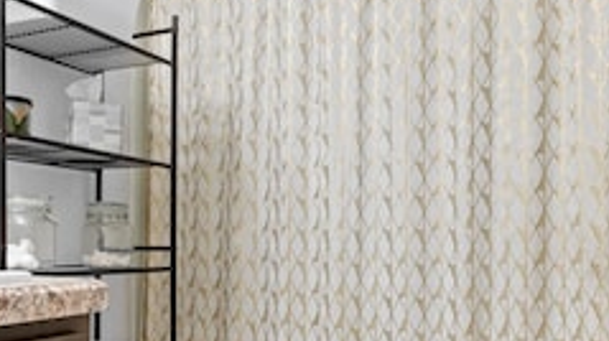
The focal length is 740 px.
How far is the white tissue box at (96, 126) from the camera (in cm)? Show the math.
Edge pixels: (70, 127), (122, 127)
Physical size: about 12.6 cm
Size in the image = 122 - 70 = 52 px
Distance from the camera = focal length * physical size / size in the image = 740 * 12.6 / 52 = 179.3 cm
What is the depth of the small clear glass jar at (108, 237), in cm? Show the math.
Edge pixels: (109, 201), (109, 267)
Physical size: about 16.6 cm
Size in the image = 267 - 201 = 66 px
Distance from the camera = focal length * physical size / size in the image = 740 * 16.6 / 66 = 186.1 cm
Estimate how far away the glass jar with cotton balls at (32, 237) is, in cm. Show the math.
Edge pixels: (31, 197), (31, 269)
Physical size: about 16.0 cm
Size in the image = 269 - 197 = 72 px
Distance from the camera = focal length * physical size / size in the image = 740 * 16.0 / 72 = 164.4 cm
